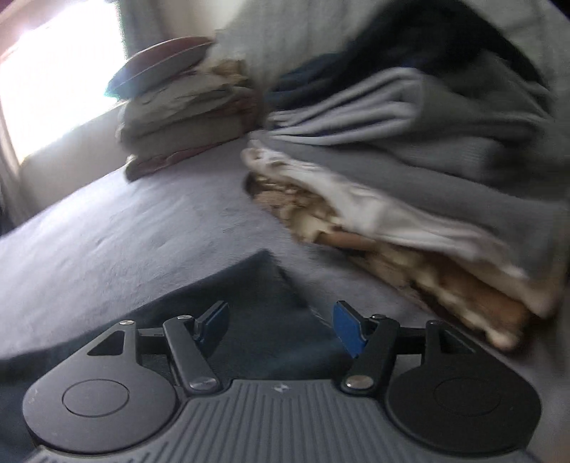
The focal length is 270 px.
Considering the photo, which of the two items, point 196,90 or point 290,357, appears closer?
point 290,357

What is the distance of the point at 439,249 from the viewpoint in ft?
0.385

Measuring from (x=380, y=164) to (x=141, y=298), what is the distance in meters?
0.249

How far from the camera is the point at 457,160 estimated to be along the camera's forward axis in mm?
93

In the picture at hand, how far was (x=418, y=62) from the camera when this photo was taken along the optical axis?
98mm

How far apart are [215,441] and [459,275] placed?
0.460 ft

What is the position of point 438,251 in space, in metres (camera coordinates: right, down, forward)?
(0.080, 0.006, 0.119)

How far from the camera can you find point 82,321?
22.7 cm

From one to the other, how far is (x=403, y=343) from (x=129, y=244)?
0.398 metres

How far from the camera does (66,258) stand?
0.392 meters

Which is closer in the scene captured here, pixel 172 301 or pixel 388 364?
pixel 388 364

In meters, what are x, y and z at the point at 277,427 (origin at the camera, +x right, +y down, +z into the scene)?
(-0.001, 0.037, 0.043)

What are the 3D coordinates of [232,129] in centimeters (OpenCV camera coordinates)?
(-17.0, -38.0, 83.8)

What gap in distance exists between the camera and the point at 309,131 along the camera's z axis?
20.1 centimetres

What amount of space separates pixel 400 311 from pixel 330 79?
0.173 m

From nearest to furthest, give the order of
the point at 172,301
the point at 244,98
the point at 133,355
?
the point at 133,355 → the point at 172,301 → the point at 244,98

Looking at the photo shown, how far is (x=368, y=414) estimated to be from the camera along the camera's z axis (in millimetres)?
45

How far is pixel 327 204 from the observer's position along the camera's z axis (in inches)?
8.48

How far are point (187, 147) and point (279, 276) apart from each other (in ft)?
2.450

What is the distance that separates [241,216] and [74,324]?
25.4 cm

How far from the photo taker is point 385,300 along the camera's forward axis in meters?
0.177

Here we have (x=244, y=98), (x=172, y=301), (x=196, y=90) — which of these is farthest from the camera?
(x=244, y=98)

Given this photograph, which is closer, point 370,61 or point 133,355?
point 133,355
